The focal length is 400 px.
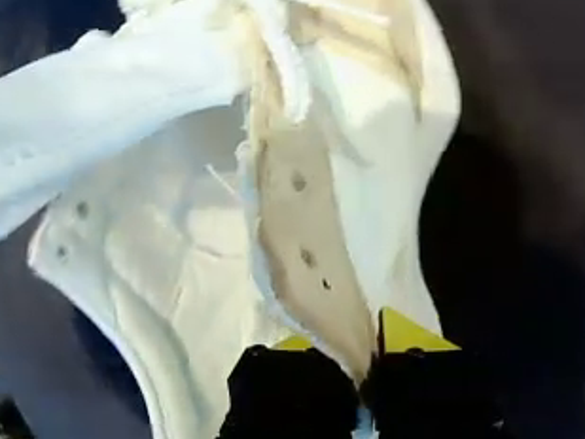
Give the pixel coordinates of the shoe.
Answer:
[230, 210]

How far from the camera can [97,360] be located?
27.7 cm

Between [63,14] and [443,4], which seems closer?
[443,4]

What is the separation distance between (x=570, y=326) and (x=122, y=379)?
0.984 ft

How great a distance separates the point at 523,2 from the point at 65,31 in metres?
0.312

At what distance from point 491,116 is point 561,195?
0.053 metres

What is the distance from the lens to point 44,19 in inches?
10.12

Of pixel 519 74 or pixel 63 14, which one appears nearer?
pixel 519 74

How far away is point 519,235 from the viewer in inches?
6.68

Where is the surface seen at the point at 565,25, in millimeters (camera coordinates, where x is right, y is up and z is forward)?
(132, 94, 145)

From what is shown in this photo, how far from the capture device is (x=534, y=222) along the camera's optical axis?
6.55 inches

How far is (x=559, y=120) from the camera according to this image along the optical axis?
0.508 feet

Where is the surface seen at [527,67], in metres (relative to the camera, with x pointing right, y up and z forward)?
(0.111, 0.072, 0.156)

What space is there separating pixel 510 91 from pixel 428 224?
7.6 centimetres

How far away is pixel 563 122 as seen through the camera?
0.506 ft

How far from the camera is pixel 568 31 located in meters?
0.145

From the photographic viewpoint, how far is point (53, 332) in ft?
0.960

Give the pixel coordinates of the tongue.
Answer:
[48, 142]
